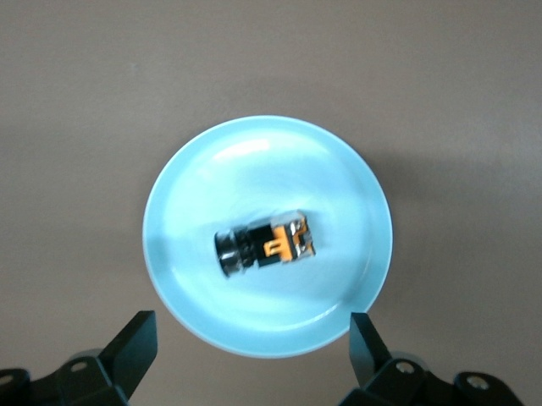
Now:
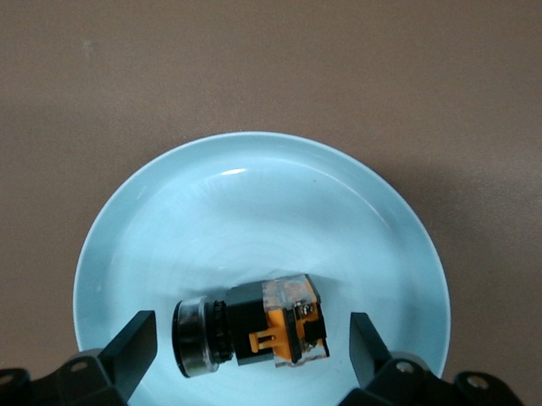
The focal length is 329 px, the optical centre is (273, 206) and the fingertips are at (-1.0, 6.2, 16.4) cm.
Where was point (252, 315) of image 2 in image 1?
[264, 234]
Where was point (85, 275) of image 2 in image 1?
[150, 219]
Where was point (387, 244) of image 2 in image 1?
[351, 188]
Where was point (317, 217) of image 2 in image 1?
[305, 173]
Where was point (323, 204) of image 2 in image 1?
[310, 164]
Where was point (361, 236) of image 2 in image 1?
[335, 184]
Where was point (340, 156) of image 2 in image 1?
[321, 131]
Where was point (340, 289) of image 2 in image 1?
[322, 218]
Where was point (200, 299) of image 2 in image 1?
[230, 230]
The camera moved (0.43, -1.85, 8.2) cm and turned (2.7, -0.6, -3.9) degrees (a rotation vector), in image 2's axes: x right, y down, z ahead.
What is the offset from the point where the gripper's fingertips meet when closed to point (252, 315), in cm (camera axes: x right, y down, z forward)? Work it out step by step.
In image 1: (264, 234)
Lens distortion: small
Without the rotation = (264, 234) rotated by (-2.7, 0.6, 3.9) degrees = (265, 249)
Parallax in y = 249 - 315 = -66 px
Pixels from centre = 249 - 206 = 43 px
Depth = (focal length × move down - pixels from centre × move ahead) / parallax = (329 × (-1.85) - 43 × 8.2) / (-66) = (-608.65 - 352.6) / (-66) = -961.25 / (-66) = 14.6 cm
Right of the camera = (x - centre x) × depth / focal length = (252 - 273) × 14.6 / 329 = -0.9 cm
Down from the camera = (y - centre y) × depth / focal length = (315 - 206) × 14.6 / 329 = 4.8 cm
From the fingertips = (right, down, depth) - fingertips = (-0.9, 4.8, 14.6) - (-1.0, 6.2, 16.4) = (0.1, -1.4, -1.8) cm
Would the fingertips close on that exact spot? maybe
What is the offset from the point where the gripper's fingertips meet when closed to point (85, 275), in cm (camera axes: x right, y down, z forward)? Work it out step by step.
In image 1: (150, 219)
Lens distortion: small
Without the rotation = (150, 219) rotated by (-2.7, 0.6, 3.9) degrees = (152, 226)
Parallax in x = 152 - 85 = 67 px
Pixels from centre = 152 - 273 = -121 px
Depth = (focal length × move right - pixels from centre × move ahead) / parallax = (329 × 0.43 - (-121) × 8.2) / 67 = (141.47 - (-992.2)) / 67 = 1133.67 / 67 = 16.9 cm
Right of the camera = (x - centre x) × depth / focal length = (85 - 273) × 16.9 / 329 = -9.7 cm
Down from the camera = (y - centre y) × depth / focal length = (275 - 206) × 16.9 / 329 = 3.5 cm
From the fingertips = (right, down, depth) - fingertips = (-9.7, 3.5, 16.9) - (-1.0, 6.2, 16.4) = (-8.7, -2.7, 0.5) cm
Would the fingertips close on that exact spot? no
